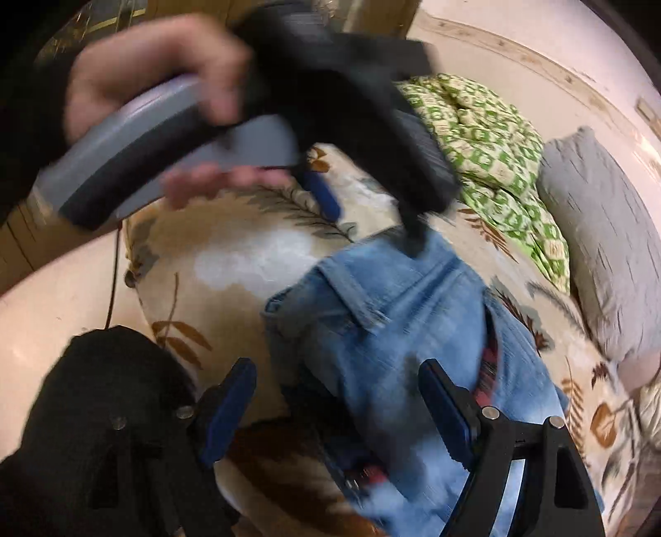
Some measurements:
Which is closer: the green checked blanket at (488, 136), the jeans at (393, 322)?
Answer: the jeans
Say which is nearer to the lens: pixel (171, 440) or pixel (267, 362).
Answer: pixel (171, 440)
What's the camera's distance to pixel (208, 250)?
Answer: 20.1 cm
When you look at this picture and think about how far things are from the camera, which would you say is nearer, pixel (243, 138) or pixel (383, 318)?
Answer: pixel (243, 138)
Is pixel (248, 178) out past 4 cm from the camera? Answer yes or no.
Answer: yes
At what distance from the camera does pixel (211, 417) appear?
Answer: 6.9 cm
